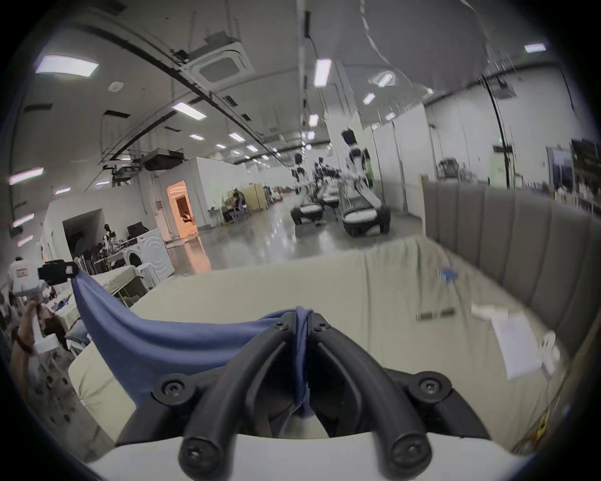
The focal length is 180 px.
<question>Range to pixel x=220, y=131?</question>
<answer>In this image, the depth of pixel x=220, y=131 is roughly 7.14m.</answer>
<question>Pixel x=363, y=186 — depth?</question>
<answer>The z-distance from the camera to pixel x=363, y=186 is 2.39m.</answer>
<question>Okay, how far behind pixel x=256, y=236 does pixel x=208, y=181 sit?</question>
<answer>Along the viewing axis, pixel x=208, y=181 lies beyond pixel x=256, y=236 by 2.85m.</answer>
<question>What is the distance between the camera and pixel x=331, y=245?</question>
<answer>Judging by eye, pixel x=331, y=245 is 2.50m from the camera.</answer>
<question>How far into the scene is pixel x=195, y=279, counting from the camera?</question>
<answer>The distance from the camera to pixel x=195, y=279 is 1.07m.</answer>
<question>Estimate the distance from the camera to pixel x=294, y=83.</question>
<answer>Pixel x=294, y=83 sits 5.10m from the camera.</answer>
